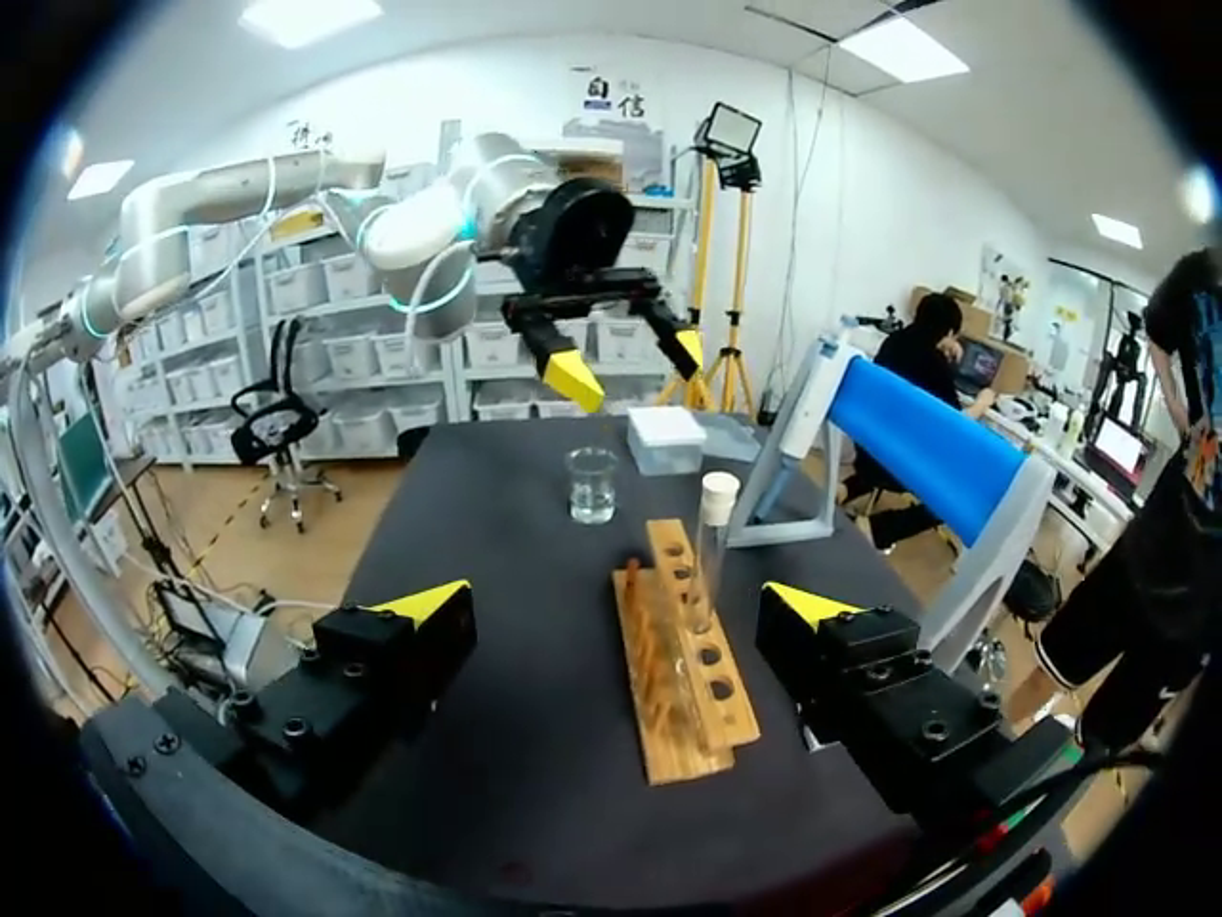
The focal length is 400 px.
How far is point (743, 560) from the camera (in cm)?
46.9
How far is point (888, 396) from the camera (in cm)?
27.7
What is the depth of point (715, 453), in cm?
64.8
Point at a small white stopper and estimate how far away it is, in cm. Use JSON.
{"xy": [718, 486], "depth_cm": 22.4}
